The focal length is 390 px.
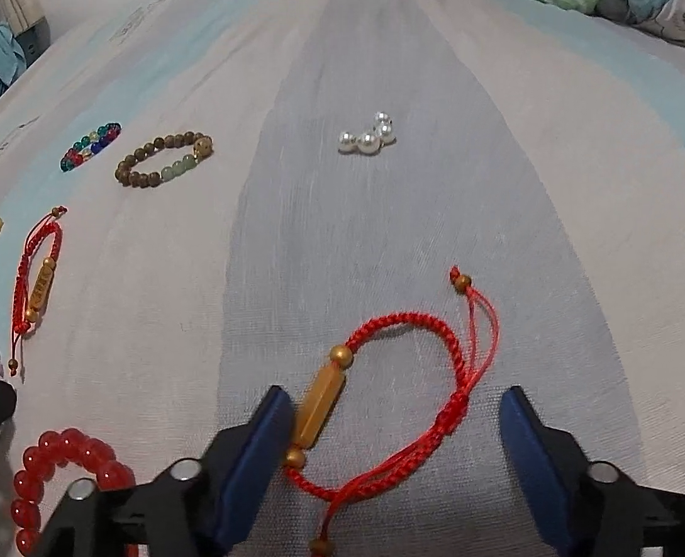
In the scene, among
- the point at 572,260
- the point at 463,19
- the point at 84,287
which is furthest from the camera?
the point at 463,19

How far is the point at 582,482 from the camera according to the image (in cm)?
6.3

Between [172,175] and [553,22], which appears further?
[553,22]

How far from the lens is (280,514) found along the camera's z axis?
10.2 cm

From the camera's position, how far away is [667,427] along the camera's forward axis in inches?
3.63

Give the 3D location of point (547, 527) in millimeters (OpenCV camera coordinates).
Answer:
(43, 55, 64)

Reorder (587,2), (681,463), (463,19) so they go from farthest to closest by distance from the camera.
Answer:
(587,2) > (463,19) > (681,463)

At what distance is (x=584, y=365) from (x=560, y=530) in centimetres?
7.2

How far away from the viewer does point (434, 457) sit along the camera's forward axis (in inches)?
4.20

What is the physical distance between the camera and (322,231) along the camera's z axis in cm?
16.7

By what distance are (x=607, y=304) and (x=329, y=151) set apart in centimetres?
15.6

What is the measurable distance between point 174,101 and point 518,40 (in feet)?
1.143

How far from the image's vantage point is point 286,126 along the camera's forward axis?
0.229 meters

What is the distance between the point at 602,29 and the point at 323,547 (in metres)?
0.673

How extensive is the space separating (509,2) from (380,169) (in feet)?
1.836

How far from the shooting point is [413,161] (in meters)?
0.190

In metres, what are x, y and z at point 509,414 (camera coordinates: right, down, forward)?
(0.047, 0.039, 0.098)

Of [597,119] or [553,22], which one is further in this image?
[553,22]

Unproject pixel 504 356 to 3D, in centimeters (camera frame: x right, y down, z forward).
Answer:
(5.4, 2.6, 12.2)

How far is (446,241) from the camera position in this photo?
0.508 feet

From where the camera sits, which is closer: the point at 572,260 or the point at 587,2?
the point at 572,260

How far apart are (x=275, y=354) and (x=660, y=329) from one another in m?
0.150

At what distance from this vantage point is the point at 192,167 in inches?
8.41
